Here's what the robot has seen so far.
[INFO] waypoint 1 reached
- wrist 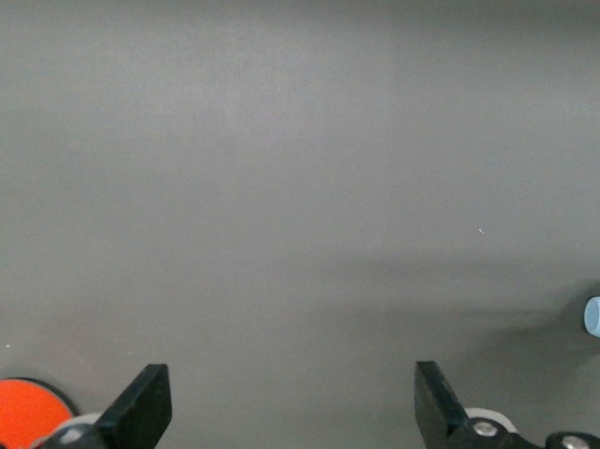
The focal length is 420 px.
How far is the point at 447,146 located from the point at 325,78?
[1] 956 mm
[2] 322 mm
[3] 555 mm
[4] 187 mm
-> 4
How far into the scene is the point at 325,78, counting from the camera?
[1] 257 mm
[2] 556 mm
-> 2
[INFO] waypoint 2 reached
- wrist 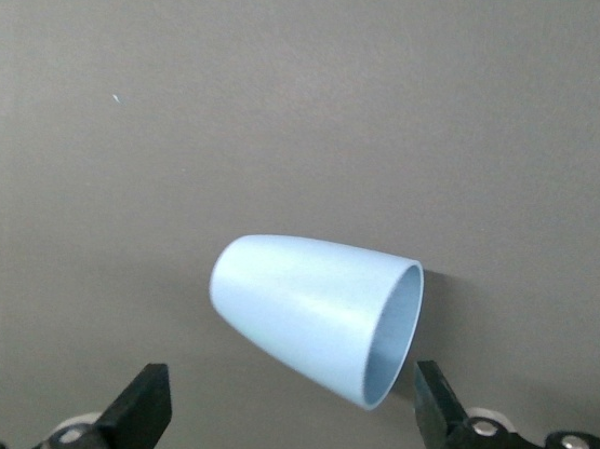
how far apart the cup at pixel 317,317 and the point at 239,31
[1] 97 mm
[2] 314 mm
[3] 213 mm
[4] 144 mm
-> 3
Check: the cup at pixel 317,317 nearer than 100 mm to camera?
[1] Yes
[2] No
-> 2
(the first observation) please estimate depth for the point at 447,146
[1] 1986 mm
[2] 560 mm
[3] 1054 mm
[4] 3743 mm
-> 2
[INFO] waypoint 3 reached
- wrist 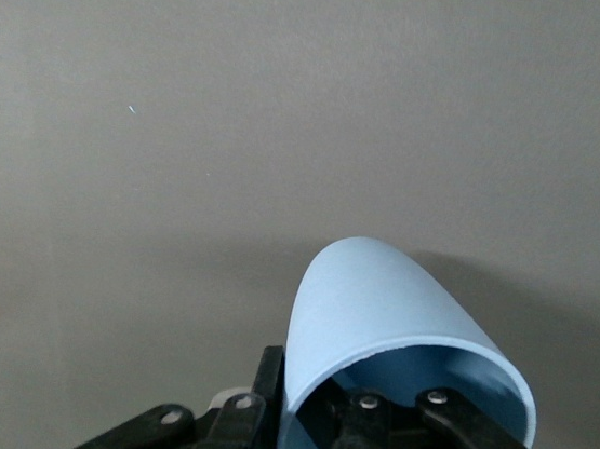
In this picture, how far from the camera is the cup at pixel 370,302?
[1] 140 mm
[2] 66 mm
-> 1
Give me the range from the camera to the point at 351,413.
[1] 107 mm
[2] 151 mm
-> 1
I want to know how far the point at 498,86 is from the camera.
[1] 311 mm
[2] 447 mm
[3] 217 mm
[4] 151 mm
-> 3
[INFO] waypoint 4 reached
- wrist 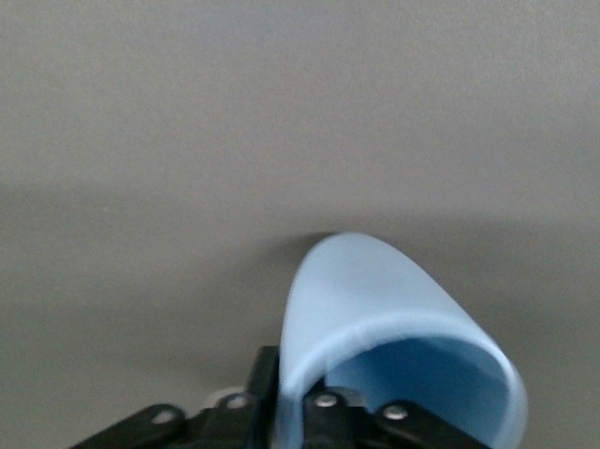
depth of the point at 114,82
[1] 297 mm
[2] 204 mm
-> 2
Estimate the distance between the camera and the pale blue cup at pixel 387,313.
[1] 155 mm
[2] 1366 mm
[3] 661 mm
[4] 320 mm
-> 1
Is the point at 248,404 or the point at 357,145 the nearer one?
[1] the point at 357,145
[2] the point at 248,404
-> 2
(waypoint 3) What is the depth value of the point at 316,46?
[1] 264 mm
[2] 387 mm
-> 1
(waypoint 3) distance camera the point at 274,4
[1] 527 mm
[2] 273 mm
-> 2
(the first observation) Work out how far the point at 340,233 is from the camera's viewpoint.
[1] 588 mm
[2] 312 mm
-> 1
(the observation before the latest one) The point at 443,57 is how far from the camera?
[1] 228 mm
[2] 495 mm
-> 1
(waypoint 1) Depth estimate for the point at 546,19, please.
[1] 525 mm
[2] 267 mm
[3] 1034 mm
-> 1
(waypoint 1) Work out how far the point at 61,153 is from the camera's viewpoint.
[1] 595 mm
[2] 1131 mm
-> 1
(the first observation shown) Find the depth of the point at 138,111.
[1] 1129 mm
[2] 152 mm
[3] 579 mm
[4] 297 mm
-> 3
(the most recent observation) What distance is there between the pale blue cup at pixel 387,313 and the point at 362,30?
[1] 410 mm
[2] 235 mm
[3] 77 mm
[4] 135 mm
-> 4
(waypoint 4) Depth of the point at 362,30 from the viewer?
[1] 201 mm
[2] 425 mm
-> 1
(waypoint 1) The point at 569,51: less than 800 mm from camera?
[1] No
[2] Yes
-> 2
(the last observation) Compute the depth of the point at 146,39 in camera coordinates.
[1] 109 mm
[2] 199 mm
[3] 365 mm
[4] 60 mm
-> 2
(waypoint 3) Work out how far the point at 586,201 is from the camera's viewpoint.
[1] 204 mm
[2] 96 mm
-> 1
